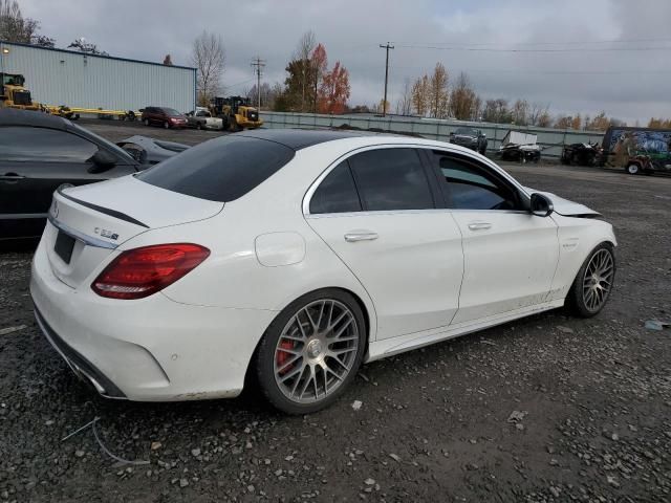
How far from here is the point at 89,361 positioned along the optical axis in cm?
238

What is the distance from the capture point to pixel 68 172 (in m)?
5.32

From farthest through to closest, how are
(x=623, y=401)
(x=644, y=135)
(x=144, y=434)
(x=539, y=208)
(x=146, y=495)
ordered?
(x=644, y=135), (x=539, y=208), (x=623, y=401), (x=144, y=434), (x=146, y=495)

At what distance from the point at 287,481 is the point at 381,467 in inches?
17.5

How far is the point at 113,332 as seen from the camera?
2283 mm

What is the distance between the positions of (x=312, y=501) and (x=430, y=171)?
212 cm

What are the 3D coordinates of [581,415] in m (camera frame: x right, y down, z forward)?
(1.42, 0.95, 3.09)

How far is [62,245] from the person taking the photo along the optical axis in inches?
107

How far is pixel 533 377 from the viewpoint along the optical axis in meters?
3.51

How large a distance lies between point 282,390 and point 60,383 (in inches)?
51.4

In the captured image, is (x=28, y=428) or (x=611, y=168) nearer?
(x=28, y=428)

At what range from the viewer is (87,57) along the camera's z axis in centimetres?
4731

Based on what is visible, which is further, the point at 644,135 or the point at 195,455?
the point at 644,135

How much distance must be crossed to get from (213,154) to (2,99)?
40.2m

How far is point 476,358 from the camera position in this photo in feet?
12.2

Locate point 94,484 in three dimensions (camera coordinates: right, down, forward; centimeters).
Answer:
(-101, 98, 224)

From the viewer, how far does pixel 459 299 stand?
3445 millimetres

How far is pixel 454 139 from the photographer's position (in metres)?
31.4

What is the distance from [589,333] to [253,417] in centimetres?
294

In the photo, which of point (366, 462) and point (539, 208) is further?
point (539, 208)

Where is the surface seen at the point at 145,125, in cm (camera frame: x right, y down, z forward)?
(-1463, -971, 4097)

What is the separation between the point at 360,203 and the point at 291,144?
0.55 metres

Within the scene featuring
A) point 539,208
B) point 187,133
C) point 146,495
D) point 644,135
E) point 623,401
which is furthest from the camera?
point 187,133
